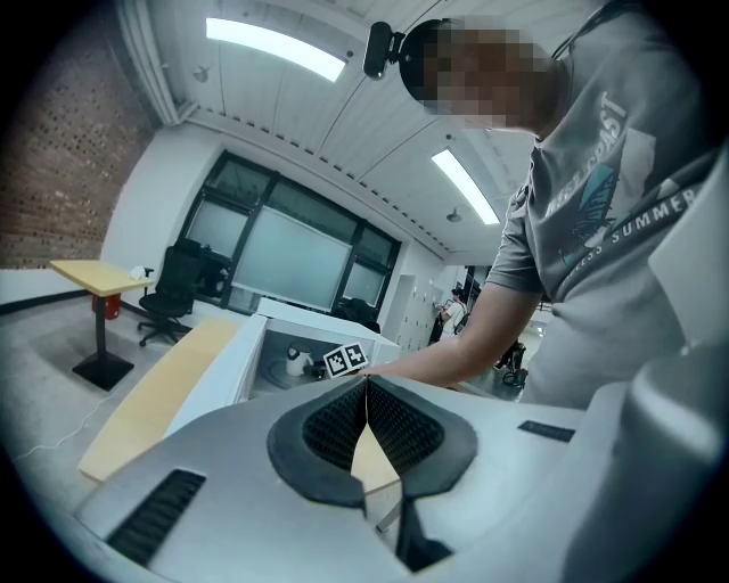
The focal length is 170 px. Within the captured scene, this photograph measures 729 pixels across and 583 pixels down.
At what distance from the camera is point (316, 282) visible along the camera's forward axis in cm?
291.5

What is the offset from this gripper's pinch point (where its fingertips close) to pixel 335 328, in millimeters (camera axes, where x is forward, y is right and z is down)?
(429, -106, 69)

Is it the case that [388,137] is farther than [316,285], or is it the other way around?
[316,285]

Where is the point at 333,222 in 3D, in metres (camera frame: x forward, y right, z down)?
(3.003, -0.602, -1.241)

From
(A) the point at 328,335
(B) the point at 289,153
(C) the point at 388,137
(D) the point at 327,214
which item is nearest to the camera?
(A) the point at 328,335

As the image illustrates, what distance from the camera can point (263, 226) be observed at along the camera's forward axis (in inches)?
93.49

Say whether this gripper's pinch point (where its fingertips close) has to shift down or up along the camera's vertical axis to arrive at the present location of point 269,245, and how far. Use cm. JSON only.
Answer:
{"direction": "up", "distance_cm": 76.0}

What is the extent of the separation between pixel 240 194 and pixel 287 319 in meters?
2.926

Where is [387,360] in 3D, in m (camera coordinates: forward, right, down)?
(0.564, 0.074, 0.241)

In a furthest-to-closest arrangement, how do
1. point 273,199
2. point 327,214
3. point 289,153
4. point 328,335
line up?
point 327,214, point 273,199, point 289,153, point 328,335

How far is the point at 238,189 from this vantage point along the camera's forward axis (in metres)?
2.116

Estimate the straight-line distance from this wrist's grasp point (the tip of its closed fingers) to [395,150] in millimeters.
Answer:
2419

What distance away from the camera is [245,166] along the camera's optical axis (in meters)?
2.088

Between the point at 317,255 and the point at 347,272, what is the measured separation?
0.627 m

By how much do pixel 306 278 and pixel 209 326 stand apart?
2.117 metres

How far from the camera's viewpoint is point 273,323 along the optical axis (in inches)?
15.32

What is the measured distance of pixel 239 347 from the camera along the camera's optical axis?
203mm

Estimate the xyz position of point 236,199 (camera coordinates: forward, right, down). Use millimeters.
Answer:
(2057, -1949, -1363)

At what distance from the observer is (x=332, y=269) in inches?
119.34

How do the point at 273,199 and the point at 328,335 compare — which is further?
the point at 273,199

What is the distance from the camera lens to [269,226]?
2.423 meters

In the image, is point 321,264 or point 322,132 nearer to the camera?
point 322,132

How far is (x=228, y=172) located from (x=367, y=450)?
3563 mm

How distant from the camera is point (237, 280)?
2.260 meters

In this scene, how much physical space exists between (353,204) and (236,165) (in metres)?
2.090

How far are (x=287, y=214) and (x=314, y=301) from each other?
5.067 feet

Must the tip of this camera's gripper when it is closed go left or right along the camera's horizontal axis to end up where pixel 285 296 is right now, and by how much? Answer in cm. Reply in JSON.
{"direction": "left", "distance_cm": 133.2}
